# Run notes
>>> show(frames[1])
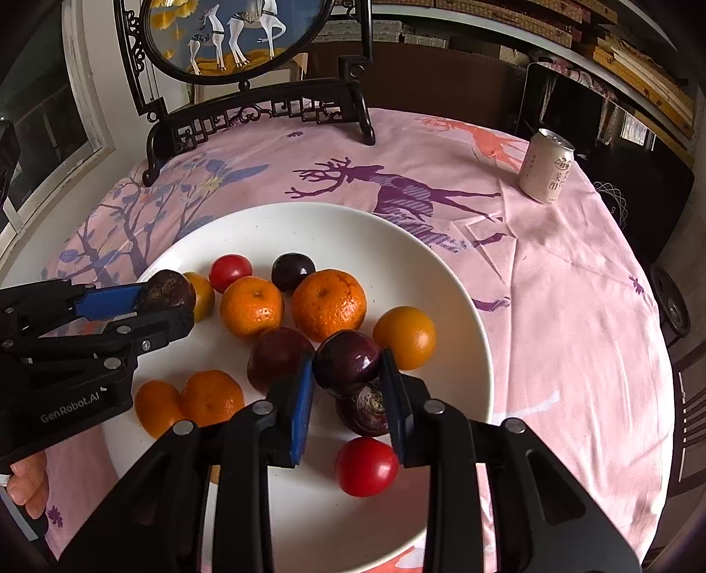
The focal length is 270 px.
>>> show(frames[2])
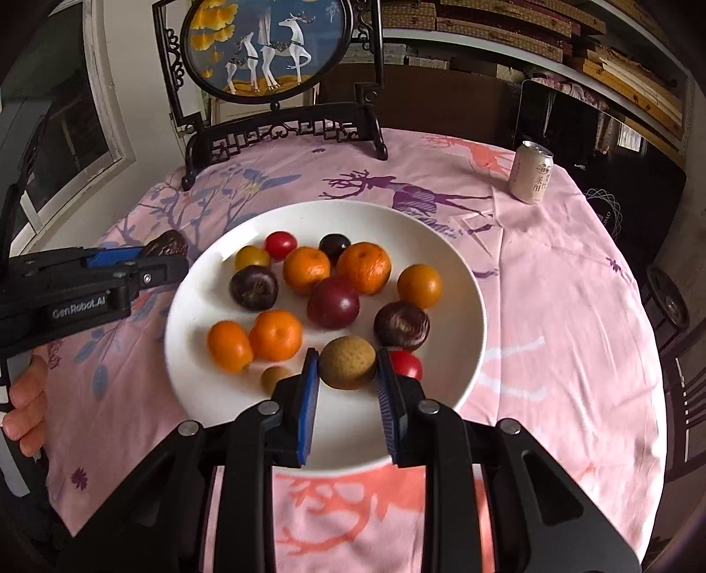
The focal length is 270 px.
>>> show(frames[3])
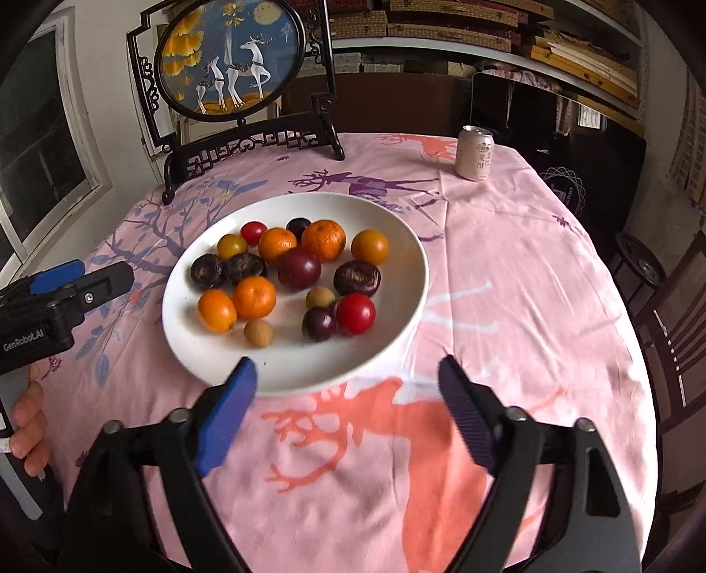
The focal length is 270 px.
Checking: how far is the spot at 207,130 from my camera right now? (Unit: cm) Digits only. 112.7
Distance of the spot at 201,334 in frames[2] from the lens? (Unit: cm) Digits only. 20.7
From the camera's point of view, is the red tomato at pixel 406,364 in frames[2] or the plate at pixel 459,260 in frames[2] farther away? plate
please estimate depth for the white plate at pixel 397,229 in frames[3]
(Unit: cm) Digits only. 27.4
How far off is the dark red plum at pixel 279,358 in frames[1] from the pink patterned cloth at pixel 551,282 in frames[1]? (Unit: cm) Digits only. 23.3
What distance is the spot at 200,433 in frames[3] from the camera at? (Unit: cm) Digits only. 6.3
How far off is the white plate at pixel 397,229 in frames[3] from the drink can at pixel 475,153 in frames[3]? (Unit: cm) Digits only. 25.0
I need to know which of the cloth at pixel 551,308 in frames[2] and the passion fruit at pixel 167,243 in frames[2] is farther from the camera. cloth
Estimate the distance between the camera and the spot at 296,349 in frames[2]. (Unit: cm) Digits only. 18.8
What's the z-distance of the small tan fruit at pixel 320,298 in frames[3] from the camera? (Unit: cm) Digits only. 22.0
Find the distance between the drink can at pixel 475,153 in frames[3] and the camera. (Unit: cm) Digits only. 37.6
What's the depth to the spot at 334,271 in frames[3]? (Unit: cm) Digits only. 26.8
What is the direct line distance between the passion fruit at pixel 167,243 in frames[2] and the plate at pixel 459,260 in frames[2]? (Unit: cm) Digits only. 22.7
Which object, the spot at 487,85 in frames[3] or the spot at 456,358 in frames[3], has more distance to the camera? spot at 487,85 in frames[3]
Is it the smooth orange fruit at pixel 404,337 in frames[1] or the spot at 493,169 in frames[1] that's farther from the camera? spot at 493,169 in frames[1]
